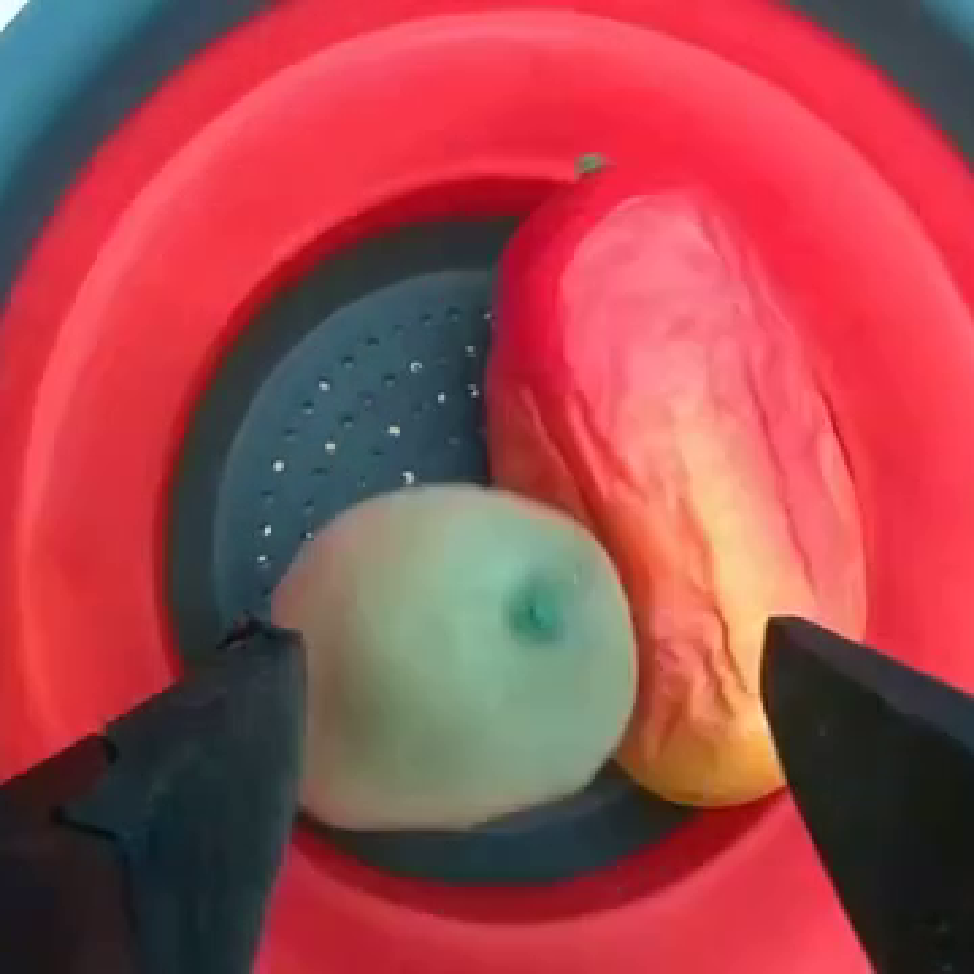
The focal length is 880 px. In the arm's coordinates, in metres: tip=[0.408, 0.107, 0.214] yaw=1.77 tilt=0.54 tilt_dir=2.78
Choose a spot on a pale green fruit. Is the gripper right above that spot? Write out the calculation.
Pale green fruit: at (458, 650)
Where the gripper would land: (496, 642)
Offset right in the image ≈ -0.005 m
Offset up in the image ≈ -0.001 m
Image right, in the arm's axes = (cos(yaw), sin(yaw)) = (cos(1.77), sin(1.77)) = (-0.198, 0.980)
Image up, in the arm's axes = (-sin(yaw), cos(yaw)) = (-0.980, -0.198)
Move = offset right × image right + offset up × image up = -0.005 × (-0.198, 0.980) + (-0.001) × (-0.980, -0.198) = (0.002, -0.005) m
Target = tip + move = (0.408, 0.107) + (0.002, -0.005) = (0.410, 0.102) m
Distance to move = √(0.002² + (-0.005)²) = 0.005 m
Lined up (within 0.02 m)? 0.005 < 0.02, so yes
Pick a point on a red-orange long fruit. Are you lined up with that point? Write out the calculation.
Red-orange long fruit: at (688, 464)
Where the gripper would land: (496, 642)
Offset right in the image ≈ 0.035 m
Offset up in the image ≈ 0.027 m
Image right, in the arm's axes = (cos(yaw), sin(yaw)) = (cos(1.77), sin(1.77)) = (-0.198, 0.980)
Image up, in the arm's axes = (-sin(yaw), cos(yaw)) = (-0.980, -0.198)
Move = offset right × image right + offset up × image up = 0.035 × (-0.198, 0.980) + 0.027 × (-0.980, -0.198) = (-0.033, 0.029) m
Target = tip + move = (0.408, 0.107) + (-0.033, 0.029) = (0.375, 0.136) m
Distance to move = √((-0.033)² + 0.029²) = 0.044 m
Lined up (within 0.02 m)? 0.044 ≥ 0.02, so no
